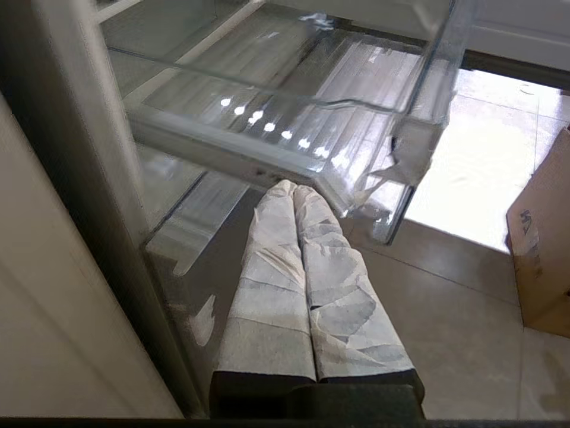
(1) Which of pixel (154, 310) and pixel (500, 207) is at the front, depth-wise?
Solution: pixel (154, 310)
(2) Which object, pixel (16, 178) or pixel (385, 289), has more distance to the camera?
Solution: pixel (385, 289)
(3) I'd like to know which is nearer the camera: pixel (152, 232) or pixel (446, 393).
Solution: pixel (152, 232)
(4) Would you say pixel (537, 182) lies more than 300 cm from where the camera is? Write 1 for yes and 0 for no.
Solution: 0
